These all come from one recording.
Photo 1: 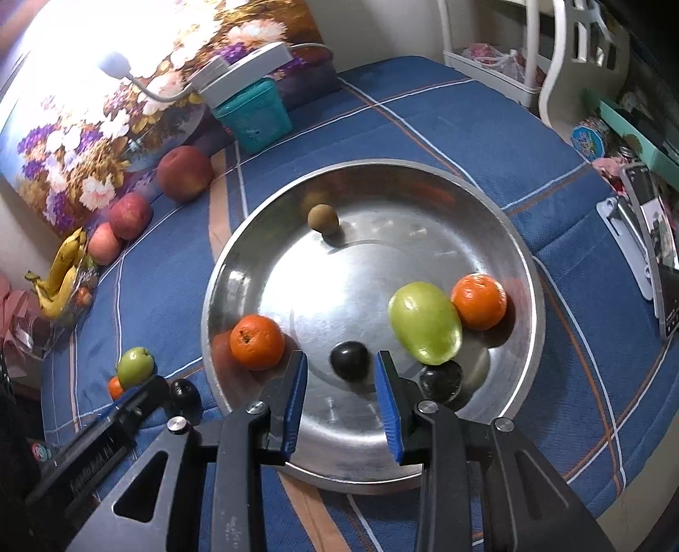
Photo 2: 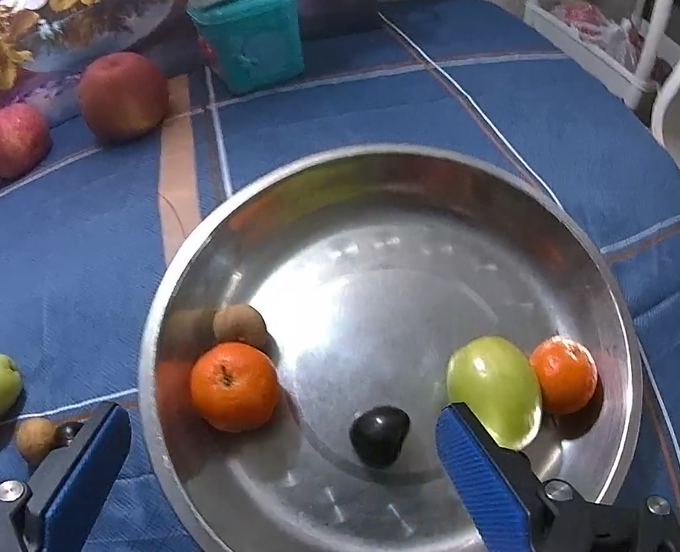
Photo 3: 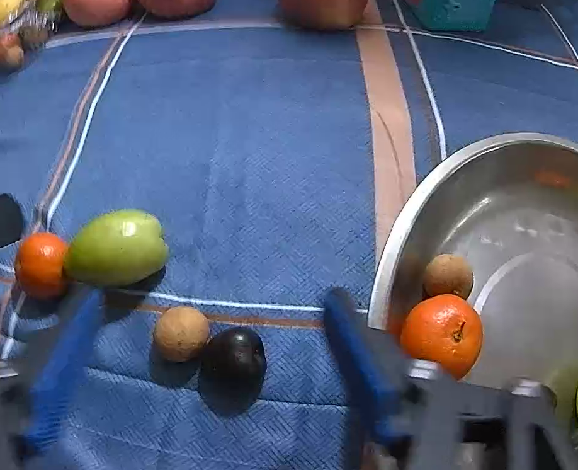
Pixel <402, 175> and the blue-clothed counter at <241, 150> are 9.5cm apart.
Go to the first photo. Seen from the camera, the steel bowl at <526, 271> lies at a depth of 13.0cm.
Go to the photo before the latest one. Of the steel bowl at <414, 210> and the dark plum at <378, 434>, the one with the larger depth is the steel bowl.
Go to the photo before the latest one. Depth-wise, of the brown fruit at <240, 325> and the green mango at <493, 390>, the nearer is the green mango.
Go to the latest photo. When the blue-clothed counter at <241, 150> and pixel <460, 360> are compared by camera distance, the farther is the blue-clothed counter at <241, 150>.
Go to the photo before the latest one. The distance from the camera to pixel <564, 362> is 15.7cm.
